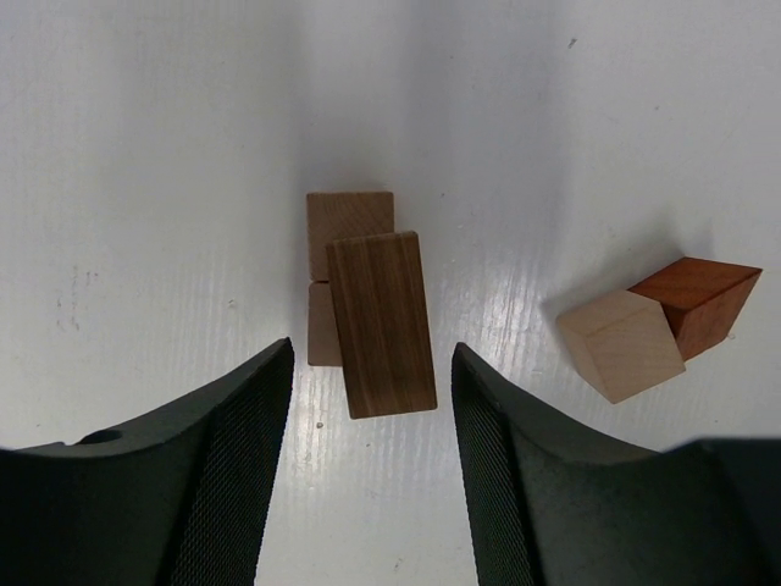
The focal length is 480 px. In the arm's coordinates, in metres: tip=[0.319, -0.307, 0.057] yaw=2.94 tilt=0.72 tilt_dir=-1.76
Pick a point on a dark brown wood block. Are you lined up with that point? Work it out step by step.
Dark brown wood block: pixel (378, 292)
Where the gripper would land if lowered straight down: (370, 348)
Gap right in the image: about 0.002 m
Gap up in the image: about 0.019 m
Image right, in the arm's axes = (cos(yaw), sin(yaw)) = (cos(2.94), sin(2.94)) = (-0.980, 0.200)
Image up, in the arm's axes = (-sin(yaw), cos(yaw)) = (-0.200, -0.980)
Move = gap right * image right + gap up * image up = 0.002 * (-0.980, 0.200) + 0.019 * (-0.200, -0.980) = (-0.006, -0.018) m
Target = tip + move = (0.319, -0.307) + (-0.006, -0.018) = (0.313, -0.325) m
Distance to move = sqrt((-0.006)^2 + (-0.018)^2) = 0.019 m
Lined up (within 0.02 m)? 0.019 < 0.02, so yes
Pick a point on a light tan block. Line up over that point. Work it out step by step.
Light tan block: pixel (619, 341)
Where the gripper would land if lowered straight down: (370, 348)
Gap right in the image: about 0.089 m
Gap up in the image: about -0.001 m
Image right, in the arm's axes = (cos(yaw), sin(yaw)) = (cos(2.94), sin(2.94)) = (-0.980, 0.200)
Image up, in the arm's axes = (-sin(yaw), cos(yaw)) = (-0.200, -0.980)
Move = gap right * image right + gap up * image up = 0.089 * (-0.980, 0.200) + (-0.001) * (-0.200, -0.980) = (-0.087, 0.019) m
Target = tip + move = (0.319, -0.307) + (-0.087, 0.019) = (0.232, -0.288) m
Distance to move = sqrt((-0.087)^2 + 0.019^2) = 0.089 m
Lined up already (within 0.02 m)? 0.089 >= 0.02, so no
